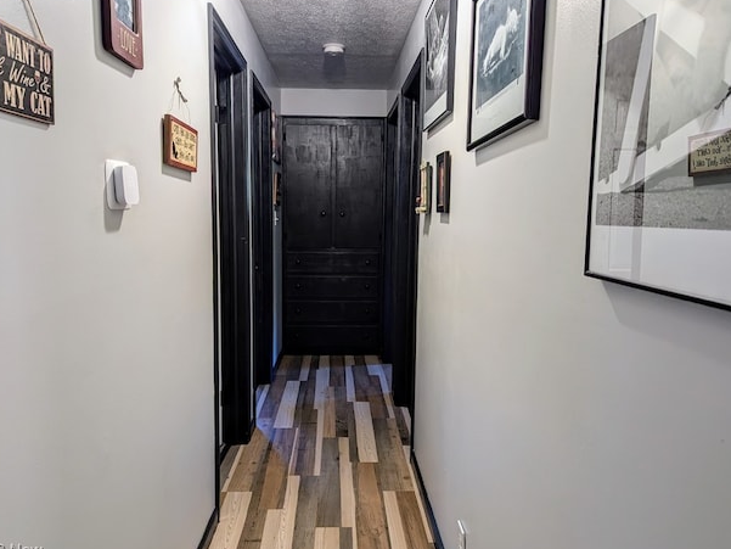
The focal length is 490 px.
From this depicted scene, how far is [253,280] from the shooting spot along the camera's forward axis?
10.7 feet

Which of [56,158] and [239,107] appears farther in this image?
[239,107]

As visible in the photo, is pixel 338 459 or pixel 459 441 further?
pixel 338 459

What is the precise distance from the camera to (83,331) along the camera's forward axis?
978 millimetres

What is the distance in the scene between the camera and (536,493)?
1.01 metres

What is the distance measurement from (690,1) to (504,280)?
734 millimetres

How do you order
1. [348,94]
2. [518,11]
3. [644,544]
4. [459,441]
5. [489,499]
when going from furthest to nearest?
[348,94] → [459,441] → [489,499] → [518,11] → [644,544]

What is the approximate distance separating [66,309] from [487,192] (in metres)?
1.06

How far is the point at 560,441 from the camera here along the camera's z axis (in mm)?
904

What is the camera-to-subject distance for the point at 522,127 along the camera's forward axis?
1083 millimetres

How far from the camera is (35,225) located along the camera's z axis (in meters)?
0.81

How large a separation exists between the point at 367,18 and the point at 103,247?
2.18 meters

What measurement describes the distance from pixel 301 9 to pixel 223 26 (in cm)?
68

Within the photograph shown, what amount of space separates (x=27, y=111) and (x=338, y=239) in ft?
12.1

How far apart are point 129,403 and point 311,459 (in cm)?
161

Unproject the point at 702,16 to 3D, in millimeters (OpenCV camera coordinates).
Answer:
(365, -280, 535)

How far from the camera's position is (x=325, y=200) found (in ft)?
14.4

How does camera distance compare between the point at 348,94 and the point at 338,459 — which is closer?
the point at 338,459

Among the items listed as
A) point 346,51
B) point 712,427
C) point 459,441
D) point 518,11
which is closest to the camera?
point 712,427

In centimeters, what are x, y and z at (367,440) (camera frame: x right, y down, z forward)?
(1, 98, 289)

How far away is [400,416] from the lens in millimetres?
3241

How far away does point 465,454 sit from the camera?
156cm

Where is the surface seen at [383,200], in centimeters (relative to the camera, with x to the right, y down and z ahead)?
(16, -67, 441)
